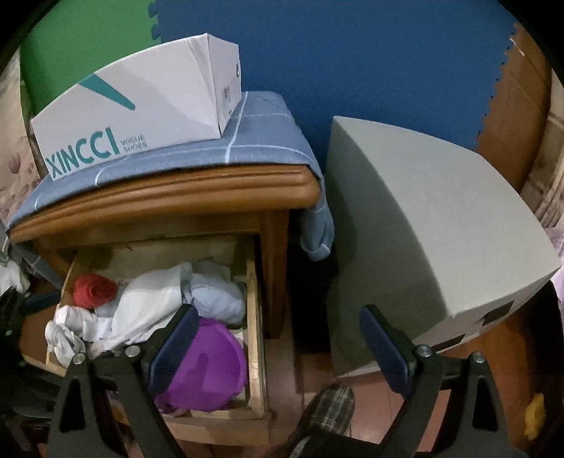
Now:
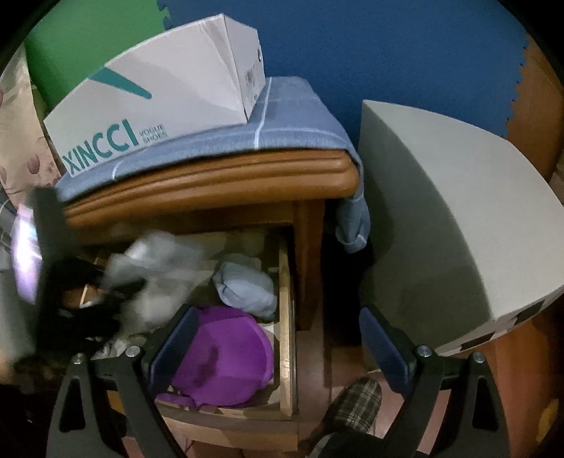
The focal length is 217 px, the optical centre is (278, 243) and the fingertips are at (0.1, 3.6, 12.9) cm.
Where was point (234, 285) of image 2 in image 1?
[202, 295]
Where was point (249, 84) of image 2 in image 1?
[225, 99]
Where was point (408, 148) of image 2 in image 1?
[370, 161]
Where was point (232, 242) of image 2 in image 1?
[201, 250]
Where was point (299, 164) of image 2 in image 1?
[265, 177]
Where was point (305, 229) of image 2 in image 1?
[270, 238]
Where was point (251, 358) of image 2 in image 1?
[225, 363]
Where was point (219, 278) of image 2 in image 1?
[188, 287]
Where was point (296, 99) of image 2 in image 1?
[267, 115]
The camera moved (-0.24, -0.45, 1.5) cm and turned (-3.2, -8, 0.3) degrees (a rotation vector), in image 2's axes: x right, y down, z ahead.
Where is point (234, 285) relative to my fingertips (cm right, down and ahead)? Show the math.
Same point in image 1: (202, 295)
Lens distortion: small
Corrected for the turn = (202, 295) rotated by (3.2, 8, -0.3) degrees = (236, 281)
Disparity in y = 281 − 285 = -4 px, too small to triangulate
Depth by eye ≈ 23.3 cm
Right of the camera ≈ -4.8 cm
Down from the camera ≈ 4.7 cm
From the fingertips = (right, down, depth) − fingertips = (-4.8, 4.7, 23.3) − (0.1, 3.6, 12.9) = (-4.9, 1.1, 10.4) cm
Would closing now pinch that exact spot? no
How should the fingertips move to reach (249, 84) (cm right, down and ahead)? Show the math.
Same point in image 1: (225, 99)
Lens distortion: too large to triangulate
Depth by eye ≈ 18.3 cm
Right of the camera ≈ -3.0 cm
Down from the camera ≈ -16.9 cm
From the fingertips = (right, down, depth) − fingertips = (-3.0, -16.9, 18.3) − (0.1, 3.6, 12.9) = (-3.1, -20.5, 5.4) cm
Would closing now pinch that exact spot? no
